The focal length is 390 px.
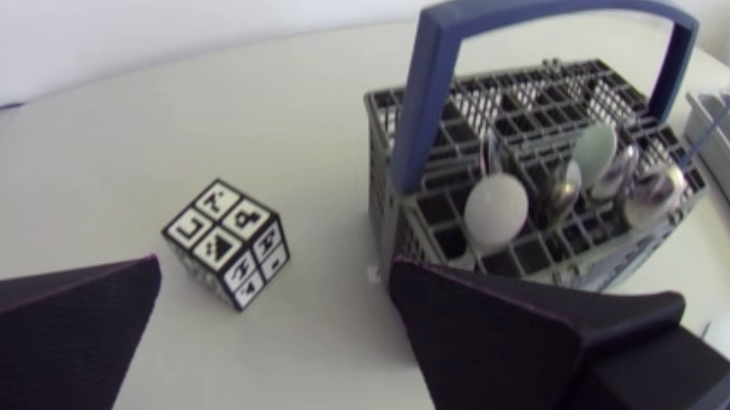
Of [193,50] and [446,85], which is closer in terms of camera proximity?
[446,85]

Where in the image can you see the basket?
(534, 185)

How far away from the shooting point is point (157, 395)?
22.5 cm

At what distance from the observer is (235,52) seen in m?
0.483

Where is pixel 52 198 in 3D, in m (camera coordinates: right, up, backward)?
(-0.335, 0.000, -0.325)

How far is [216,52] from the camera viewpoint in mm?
488

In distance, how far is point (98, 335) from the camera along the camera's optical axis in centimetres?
6.8

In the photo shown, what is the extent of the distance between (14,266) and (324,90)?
393mm

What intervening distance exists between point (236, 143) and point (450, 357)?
13.38 inches

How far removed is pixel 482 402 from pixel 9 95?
2.383 feet

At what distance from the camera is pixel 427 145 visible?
170 mm

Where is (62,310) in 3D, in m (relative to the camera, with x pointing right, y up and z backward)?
(-0.055, -0.022, -0.056)

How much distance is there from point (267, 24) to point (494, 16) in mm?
453

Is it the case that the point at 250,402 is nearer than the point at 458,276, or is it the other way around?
the point at 458,276

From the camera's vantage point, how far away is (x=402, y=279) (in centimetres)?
11.7

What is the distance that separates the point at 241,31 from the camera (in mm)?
495

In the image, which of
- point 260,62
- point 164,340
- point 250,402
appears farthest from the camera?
point 260,62

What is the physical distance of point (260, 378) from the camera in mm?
242
